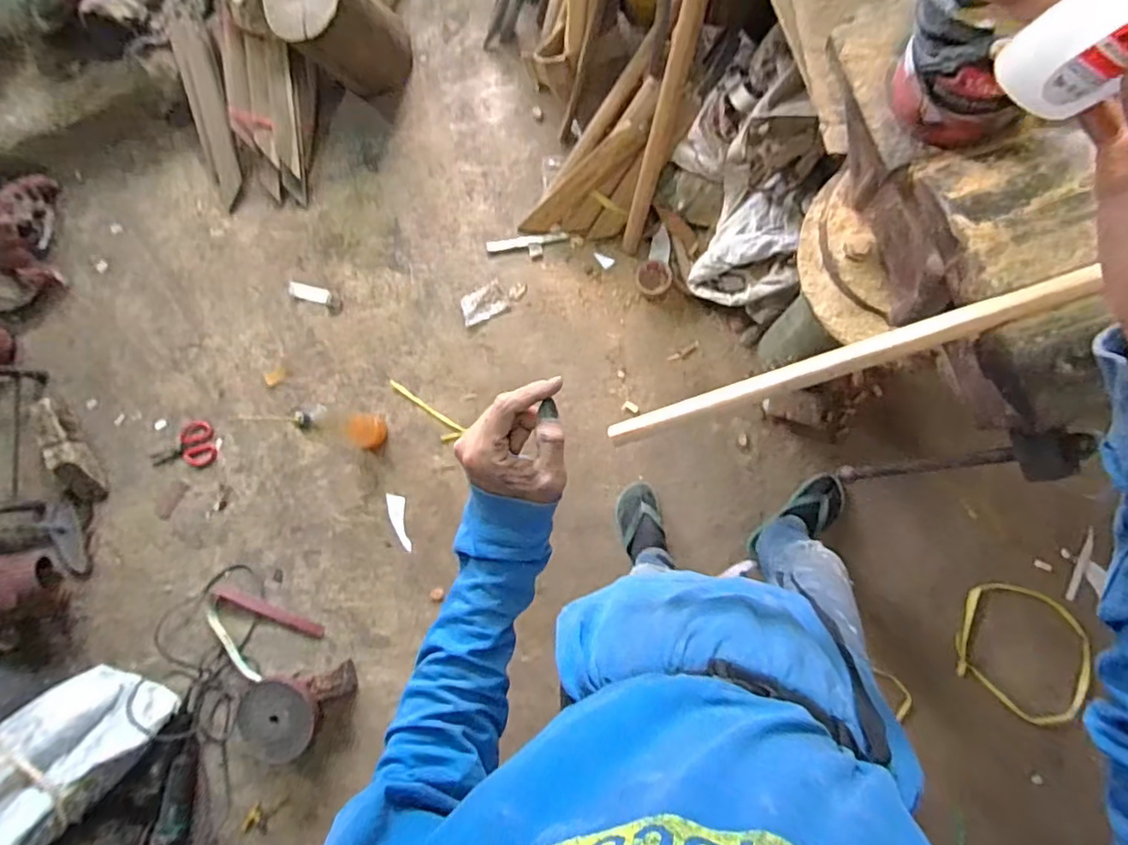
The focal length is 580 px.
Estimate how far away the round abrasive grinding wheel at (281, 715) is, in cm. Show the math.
Opposite edges: (276, 677), (276, 764)
Physical size: about 21.6 cm
Apparent size = 764 - 677 = 87 px
Depth = focal length * physical size / apparent size = 580 * 21.6 / 87 = 144.0 cm
